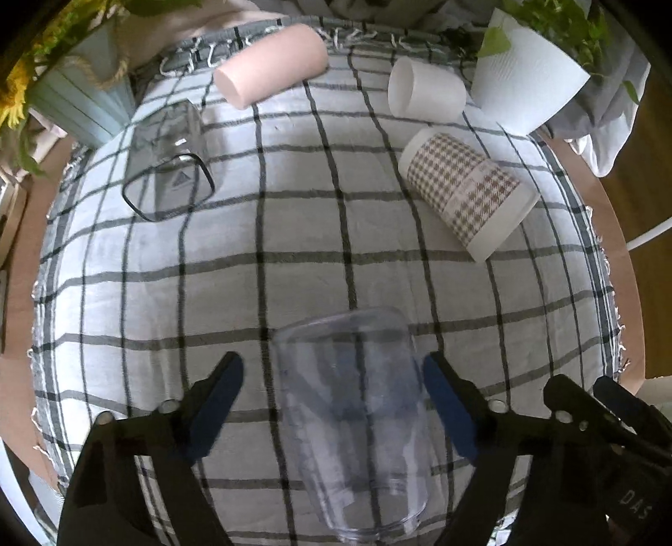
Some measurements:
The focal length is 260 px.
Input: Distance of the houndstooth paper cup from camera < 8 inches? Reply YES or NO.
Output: YES
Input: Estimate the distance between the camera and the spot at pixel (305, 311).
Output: 6.4 inches
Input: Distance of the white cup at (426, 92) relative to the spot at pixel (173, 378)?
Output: 12.0 inches
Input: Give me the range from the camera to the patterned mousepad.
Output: no patterned mousepad visible
